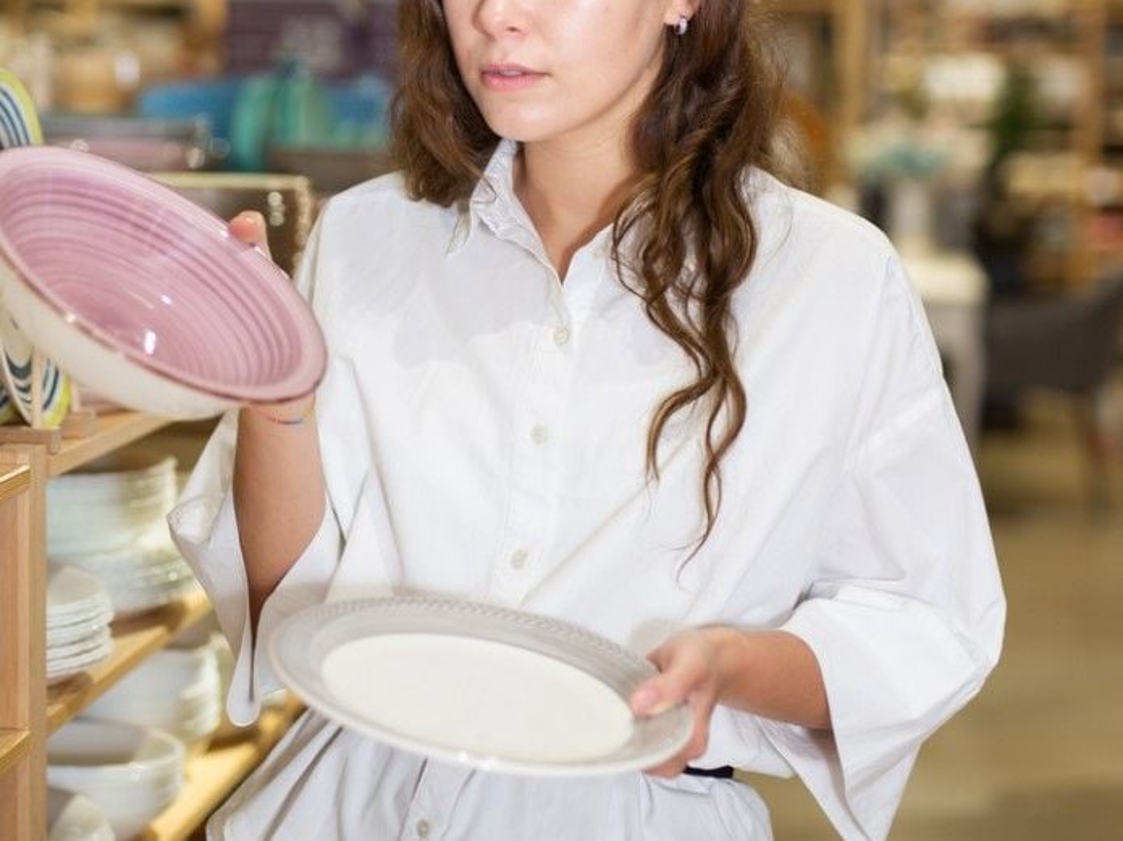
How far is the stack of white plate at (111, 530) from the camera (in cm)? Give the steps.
Edges: (126, 447), (126, 616)
Actual span ≈ 20.7 cm
Span in the image = 616 - 447 = 169 px
Focal length ≈ 1800 px
Distance = focal length · actual span / span in the image = 1800 · 20.7 / 169 = 220.5 cm
